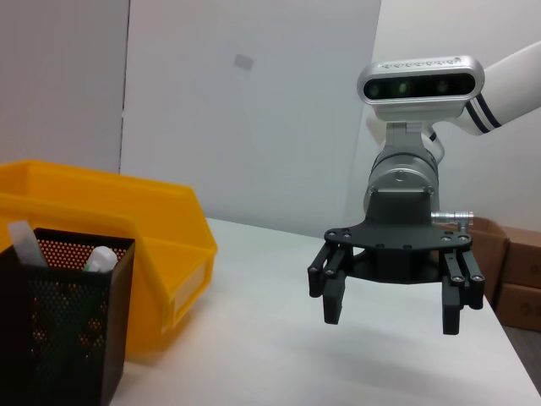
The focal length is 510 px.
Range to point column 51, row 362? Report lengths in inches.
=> approx. 12.7 in
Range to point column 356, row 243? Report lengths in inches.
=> approx. 14.9 in
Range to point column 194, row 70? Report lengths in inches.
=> approx. 33.8 in
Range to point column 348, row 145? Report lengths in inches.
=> approx. 33.6 in
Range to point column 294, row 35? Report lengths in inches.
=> approx. 32.6 in
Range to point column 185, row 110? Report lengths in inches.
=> approx. 34.4 in
